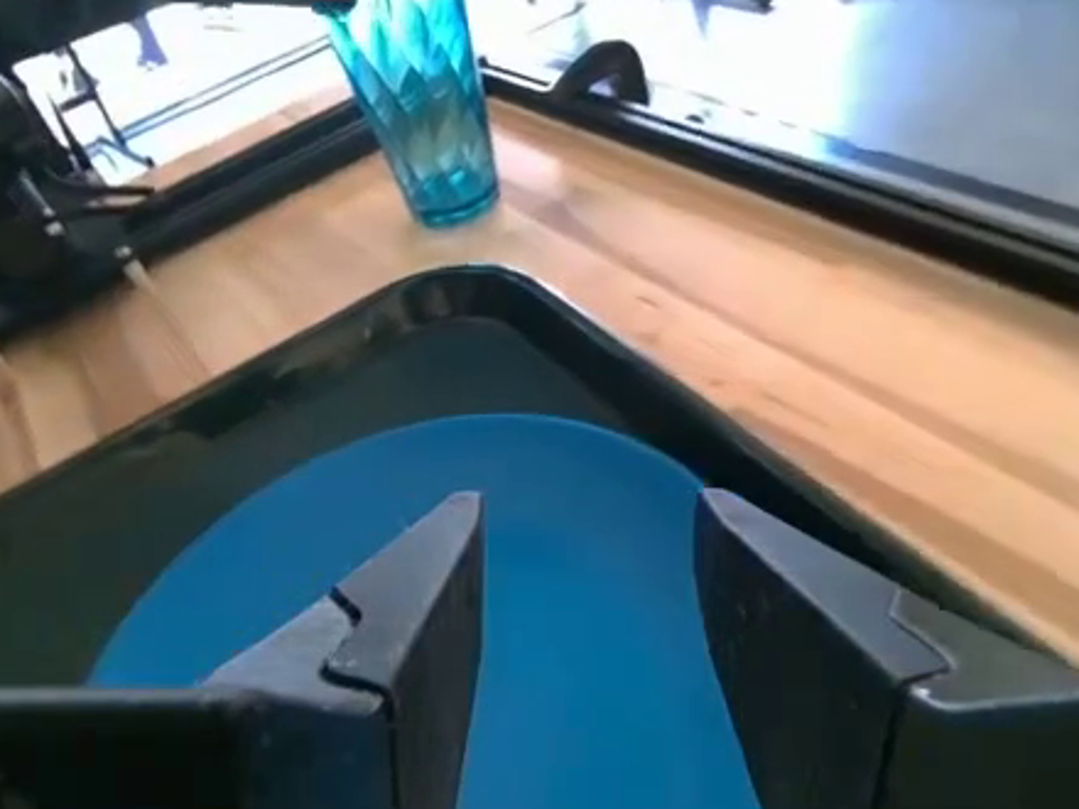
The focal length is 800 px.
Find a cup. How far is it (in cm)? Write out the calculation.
Pixel: (400, 37)
Endpoints: (357, 97), (479, 74)
Size in pixels = sqrt((479 - 357)^2 + (97 - 74)^2) = 124 px
True size ≈ 7.5 cm
Distance from the camera = focal length * true size / size in pixels = 800 * 7.5 / 124 = 48.4 cm
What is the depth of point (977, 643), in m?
0.065
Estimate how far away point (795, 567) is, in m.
0.080
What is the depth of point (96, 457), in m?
0.388
